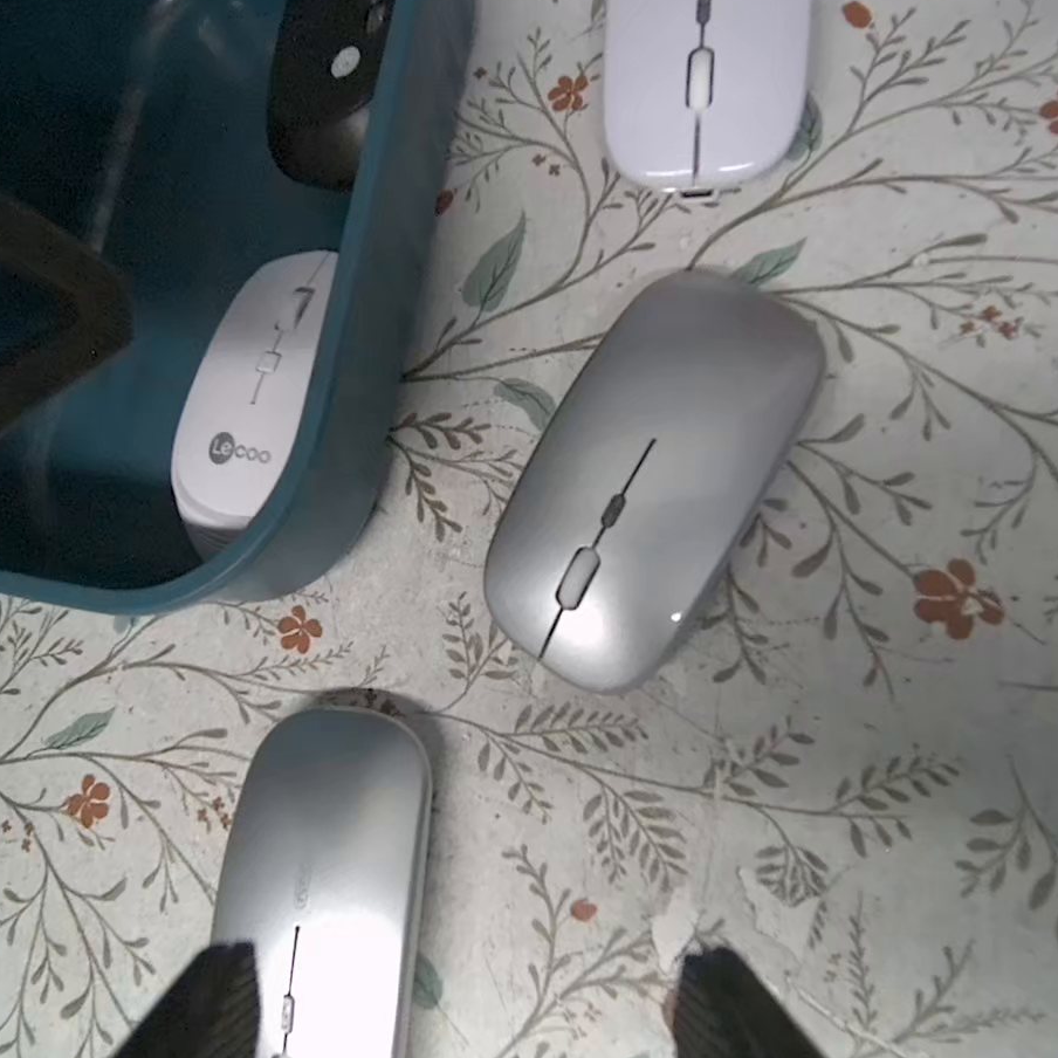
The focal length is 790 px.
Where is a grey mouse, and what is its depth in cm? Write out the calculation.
Pixel: (660, 453)
Opposite edges: (543, 664), (751, 287)
Apparent span = √((751 − 543)² + (664 − 287)²) = 431 px
Real span ≈ 10.9 cm
Distance from the camera = focal length × real span ÷ apparent span = 790 × 10.9 ÷ 431 = 20.0 cm
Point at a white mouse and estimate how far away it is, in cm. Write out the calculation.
Pixel: (707, 39)
Opposite edges: (606, 13), (811, 25)
Apparent span = √((811 − 606)² + (25 − 13)²) = 205 px
Real span ≈ 5.7 cm
Distance from the camera = focal length × real span ÷ apparent span = 790 × 5.7 ÷ 205 = 22.0 cm
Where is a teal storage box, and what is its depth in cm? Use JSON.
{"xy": [114, 19], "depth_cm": 29.7}
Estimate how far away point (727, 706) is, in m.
0.207
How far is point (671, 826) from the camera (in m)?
0.205
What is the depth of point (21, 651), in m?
0.275
